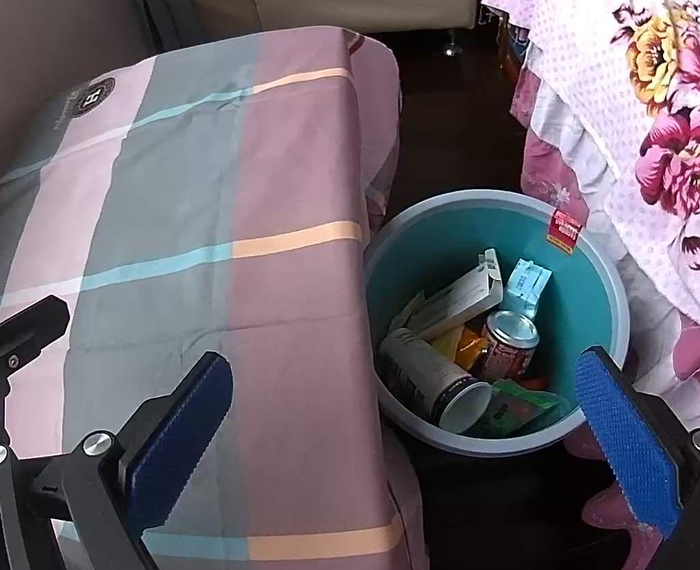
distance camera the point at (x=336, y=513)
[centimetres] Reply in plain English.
Measured from the camera, the point at (x=336, y=513) is 21.6 centimetres away.

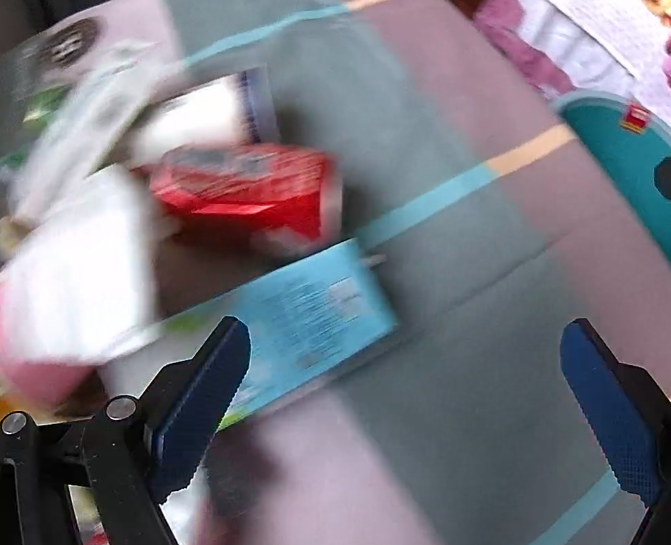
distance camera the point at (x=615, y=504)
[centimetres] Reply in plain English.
Measured from the camera, the point at (x=615, y=504) is 18.8 centimetres away.

